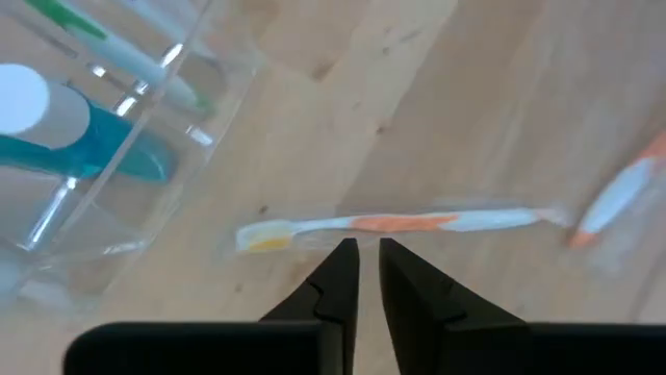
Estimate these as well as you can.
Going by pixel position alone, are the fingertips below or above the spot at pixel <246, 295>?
Above.
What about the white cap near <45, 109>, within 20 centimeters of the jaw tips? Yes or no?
Yes.
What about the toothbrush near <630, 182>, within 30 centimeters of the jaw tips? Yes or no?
Yes.
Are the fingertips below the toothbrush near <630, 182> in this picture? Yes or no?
Yes.
